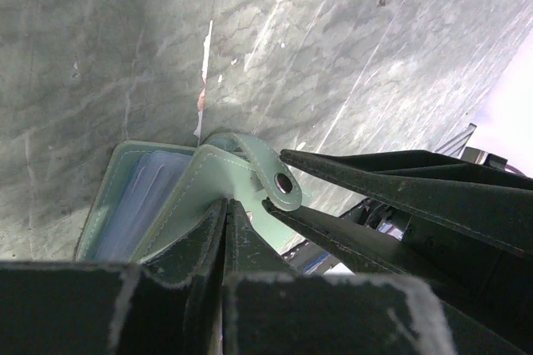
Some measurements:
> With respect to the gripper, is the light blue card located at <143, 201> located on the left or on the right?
Left.
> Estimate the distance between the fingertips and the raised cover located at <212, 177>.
2.2 centimetres.
